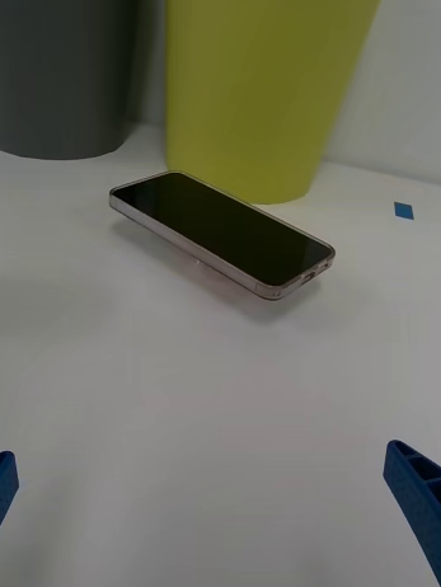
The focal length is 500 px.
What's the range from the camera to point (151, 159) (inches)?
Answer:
21.4 inches
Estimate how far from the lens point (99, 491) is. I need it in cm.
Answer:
21.9 centimetres
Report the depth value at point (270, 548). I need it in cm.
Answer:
21.0 centimetres
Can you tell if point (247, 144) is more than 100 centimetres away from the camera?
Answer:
no
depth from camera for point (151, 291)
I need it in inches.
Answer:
13.7 inches
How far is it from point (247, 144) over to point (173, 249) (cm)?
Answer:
12.8 centimetres
